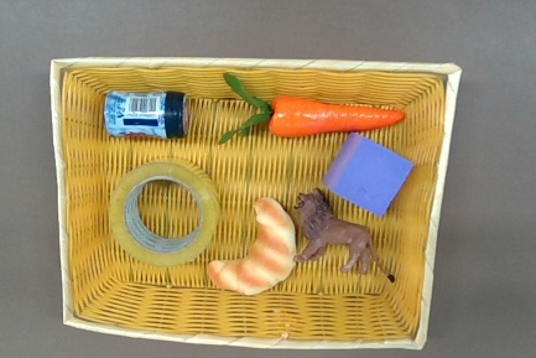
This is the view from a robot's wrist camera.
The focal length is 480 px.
(1) Does the yellow basket at pixel column 323, row 307 need a smaller clear spot on the shelf than the purple block at pixel column 368, row 174 before the robot sets it down?
Solution: no
(2) If a waterline drawn on the image rose steadily from its bottom edge, which of the purple block at pixel column 368, row 174 or the striped croissant would it reach last?
Solution: the purple block
(3) In this photo, which way should my eyes move to go from the striped croissant to the purple block at pixel column 368, row 174, right or left?
Solution: right
(4) In an unmirrored copy of the camera image, which side of the purple block at pixel column 368, row 174 would the striped croissant appear on: right or left?
Solution: left
(5) Cropping in from just one edge, from which edge, bottom or top, would the striped croissant survive longer than the purple block at pixel column 368, row 174?
Solution: top
